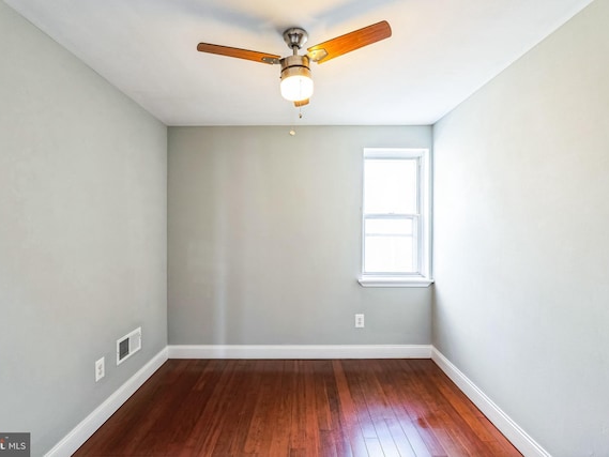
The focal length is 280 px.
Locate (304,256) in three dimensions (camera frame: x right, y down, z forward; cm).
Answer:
(0, 28, 286)

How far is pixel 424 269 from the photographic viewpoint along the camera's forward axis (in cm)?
294

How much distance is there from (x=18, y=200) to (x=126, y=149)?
97 cm

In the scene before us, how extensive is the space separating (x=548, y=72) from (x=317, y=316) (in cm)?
248

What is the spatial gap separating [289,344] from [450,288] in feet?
5.34

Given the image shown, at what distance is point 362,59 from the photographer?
1.71 metres

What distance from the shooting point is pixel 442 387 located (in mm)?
2370

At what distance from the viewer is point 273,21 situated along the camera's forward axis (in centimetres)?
139

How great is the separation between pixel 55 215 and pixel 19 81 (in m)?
0.67

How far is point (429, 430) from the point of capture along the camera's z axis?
1879 mm

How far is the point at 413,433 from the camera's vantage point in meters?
1.85

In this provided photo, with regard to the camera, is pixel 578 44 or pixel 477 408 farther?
pixel 477 408

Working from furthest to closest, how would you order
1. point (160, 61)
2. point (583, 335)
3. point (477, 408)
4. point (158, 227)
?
point (158, 227)
point (477, 408)
point (160, 61)
point (583, 335)

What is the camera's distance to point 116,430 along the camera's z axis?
1.83 metres

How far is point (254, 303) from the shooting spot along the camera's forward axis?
9.31ft

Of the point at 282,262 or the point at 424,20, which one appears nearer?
the point at 424,20

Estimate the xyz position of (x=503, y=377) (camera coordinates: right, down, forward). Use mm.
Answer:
(1318, 988, 1885)

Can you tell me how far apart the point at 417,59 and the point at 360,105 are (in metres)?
0.69

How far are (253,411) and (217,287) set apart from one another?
1199 millimetres

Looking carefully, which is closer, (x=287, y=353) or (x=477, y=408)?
(x=477, y=408)

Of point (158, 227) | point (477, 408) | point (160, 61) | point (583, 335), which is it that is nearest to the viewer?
point (583, 335)

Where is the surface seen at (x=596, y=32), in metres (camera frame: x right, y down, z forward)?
(1.31, -0.88, 1.29)

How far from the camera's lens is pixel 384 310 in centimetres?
287
